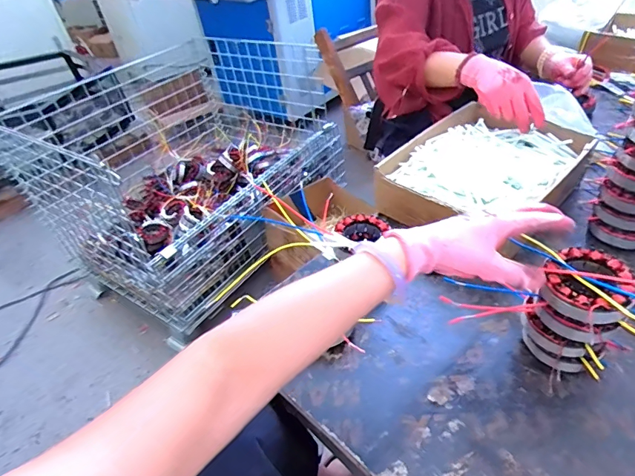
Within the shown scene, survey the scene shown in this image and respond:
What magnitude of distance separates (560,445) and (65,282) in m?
1.65

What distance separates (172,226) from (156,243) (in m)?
0.07

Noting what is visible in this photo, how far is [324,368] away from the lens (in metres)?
0.51

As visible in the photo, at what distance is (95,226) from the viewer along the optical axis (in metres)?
1.31

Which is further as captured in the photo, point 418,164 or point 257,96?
point 257,96

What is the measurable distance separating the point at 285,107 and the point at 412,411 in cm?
136.2

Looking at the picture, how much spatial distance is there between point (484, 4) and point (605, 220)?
23.46 inches

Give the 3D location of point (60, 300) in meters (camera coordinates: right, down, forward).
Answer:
(-0.905, 0.221, 1.540)

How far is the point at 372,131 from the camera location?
1.18 m

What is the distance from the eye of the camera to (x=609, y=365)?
459 millimetres

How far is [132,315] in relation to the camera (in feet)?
4.77

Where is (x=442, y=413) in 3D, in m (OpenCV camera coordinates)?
(0.137, 0.192, 0.450)

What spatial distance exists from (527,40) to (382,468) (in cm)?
106.3

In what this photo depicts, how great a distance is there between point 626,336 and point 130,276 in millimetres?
1196

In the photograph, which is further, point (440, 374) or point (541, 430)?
point (440, 374)

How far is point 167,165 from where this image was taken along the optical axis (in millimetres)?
1605

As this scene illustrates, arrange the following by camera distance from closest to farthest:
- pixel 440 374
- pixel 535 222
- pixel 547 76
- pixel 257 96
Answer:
pixel 535 222
pixel 440 374
pixel 547 76
pixel 257 96

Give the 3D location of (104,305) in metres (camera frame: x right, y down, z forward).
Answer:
(-0.719, 0.230, 1.466)

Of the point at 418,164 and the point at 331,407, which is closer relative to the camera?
the point at 331,407

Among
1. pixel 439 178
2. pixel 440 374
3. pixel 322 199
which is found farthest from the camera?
pixel 322 199

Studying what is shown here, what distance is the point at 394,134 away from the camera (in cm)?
114.9

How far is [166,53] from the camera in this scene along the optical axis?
63.03 inches

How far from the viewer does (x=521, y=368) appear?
1.567 ft
